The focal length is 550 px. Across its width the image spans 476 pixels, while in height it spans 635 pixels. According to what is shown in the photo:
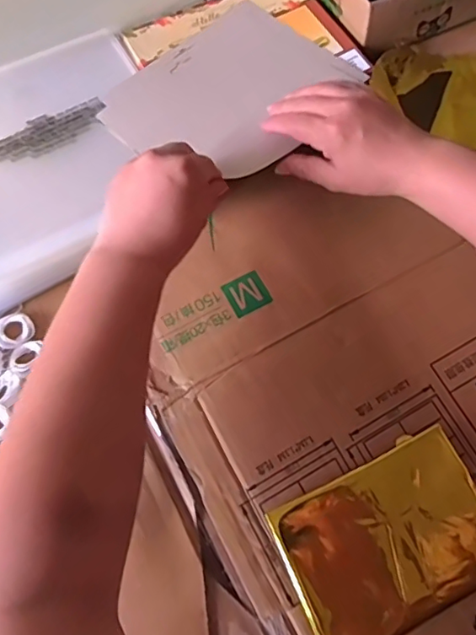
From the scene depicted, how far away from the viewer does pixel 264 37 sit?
53.6 cm

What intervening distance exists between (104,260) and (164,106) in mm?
228

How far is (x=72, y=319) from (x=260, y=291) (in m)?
0.186

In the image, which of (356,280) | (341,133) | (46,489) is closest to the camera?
(46,489)

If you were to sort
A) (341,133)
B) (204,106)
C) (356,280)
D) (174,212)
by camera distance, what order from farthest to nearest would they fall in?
(204,106) > (356,280) > (341,133) > (174,212)

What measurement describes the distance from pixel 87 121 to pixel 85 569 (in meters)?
0.388

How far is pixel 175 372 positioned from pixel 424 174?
0.808 ft

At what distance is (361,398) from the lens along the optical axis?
0.437 meters

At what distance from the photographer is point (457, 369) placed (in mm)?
443

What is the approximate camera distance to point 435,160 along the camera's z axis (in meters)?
0.401

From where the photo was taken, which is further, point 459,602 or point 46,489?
point 459,602

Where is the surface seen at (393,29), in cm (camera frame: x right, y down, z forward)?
(15.3, -28.5, 52.3)

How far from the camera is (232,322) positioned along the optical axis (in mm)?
459

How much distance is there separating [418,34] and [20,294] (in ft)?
1.536

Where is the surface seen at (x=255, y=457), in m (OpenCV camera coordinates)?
(0.014, 0.104, 0.422)

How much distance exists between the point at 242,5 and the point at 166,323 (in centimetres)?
34.7

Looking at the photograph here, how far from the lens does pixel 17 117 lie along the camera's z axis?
1.676 feet

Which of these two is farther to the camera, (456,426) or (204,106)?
(204,106)

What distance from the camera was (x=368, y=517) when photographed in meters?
0.399

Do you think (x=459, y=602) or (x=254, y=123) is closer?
(x=459, y=602)

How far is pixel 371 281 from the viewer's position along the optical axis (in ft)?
1.518

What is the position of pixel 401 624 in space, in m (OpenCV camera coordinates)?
(0.111, 0.206, 0.382)

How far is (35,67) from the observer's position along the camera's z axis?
1.734ft
